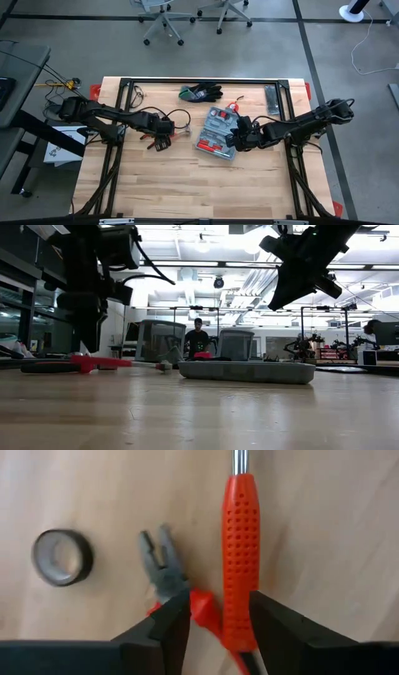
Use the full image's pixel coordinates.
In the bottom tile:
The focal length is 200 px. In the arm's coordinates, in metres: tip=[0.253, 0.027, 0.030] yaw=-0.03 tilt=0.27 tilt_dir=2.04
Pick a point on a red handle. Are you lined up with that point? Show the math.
Red handle: pixel (240, 568)
Spot straight below the gripper: (221, 592)
Gap right in the picture ≈ 0.012 m
Gap up in the picture ≈ 0.015 m
Picture right, in the arm's axes = (cos(yaw), sin(yaw)) = (cos(-0.03), sin(-0.03)) = (1.000, -0.030)
Picture up, in the arm's axes = (-sin(yaw), cos(yaw)) = (0.030, 1.000)
Move = gap right × picture right + gap up × picture up = 0.012 × (1.000, -0.030) + 0.015 × (0.030, 1.000) = (0.012, 0.015) m
Target = tip + move = (0.253, 0.027) + (0.012, 0.015) = (0.265, 0.042) m
Distance to move = √(0.012² + 0.015²) = 0.019 m
Lined up (within 0.02 m)? 0.019 < 0.02, so yes
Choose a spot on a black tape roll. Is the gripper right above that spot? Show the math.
Black tape roll: pixel (63, 558)
Spot straight below the gripper: (221, 592)
Gap right in the picture ≈ -0.122 m
Gap up in the picture ≈ 0.019 m
Picture right, in the arm's axes = (cos(yaw), sin(yaw)) = (cos(-0.03), sin(-0.03)) = (1.000, -0.030)
Picture up, in the arm's axes = (-sin(yaw), cos(yaw)) = (0.030, 1.000)
Move = gap right × picture right + gap up × picture up = -0.122 × (1.000, -0.030) + 0.019 × (0.030, 1.000) = (-0.121, 0.023) m
Target = tip + move = (0.253, 0.027) + (-0.121, 0.023) = (0.132, 0.050) m
Distance to move = √((-0.121)² + 0.023²) = 0.123 m
Lined up (within 0.02 m)? 0.123 ≥ 0.02, so no
